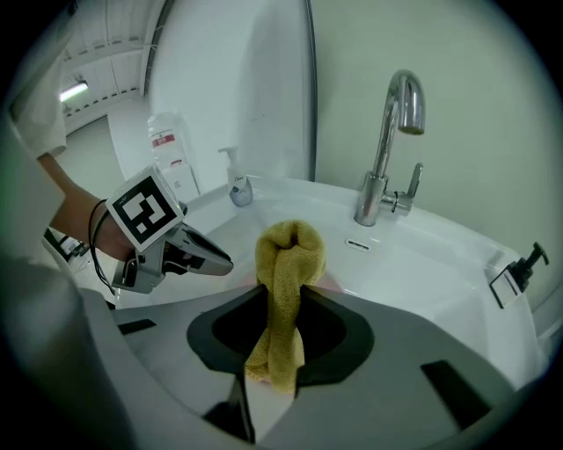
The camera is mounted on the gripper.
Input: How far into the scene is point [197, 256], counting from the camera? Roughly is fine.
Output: 16 centimetres
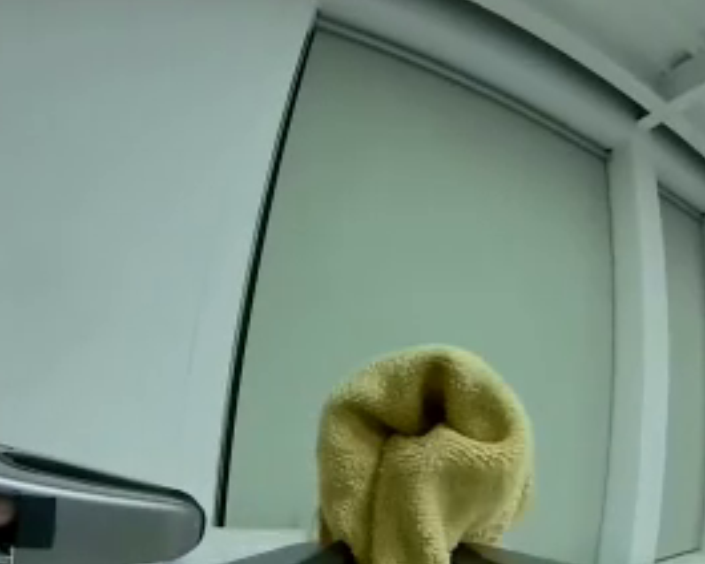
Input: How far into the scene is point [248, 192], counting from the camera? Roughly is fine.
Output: 111 centimetres
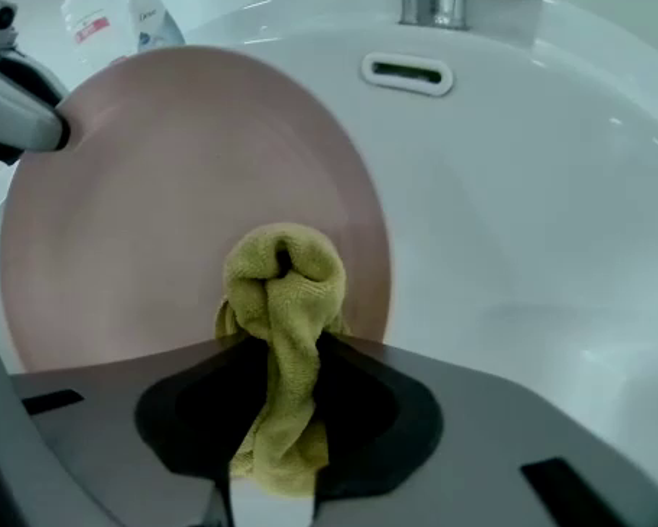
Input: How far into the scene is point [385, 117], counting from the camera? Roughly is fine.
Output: 12 centimetres
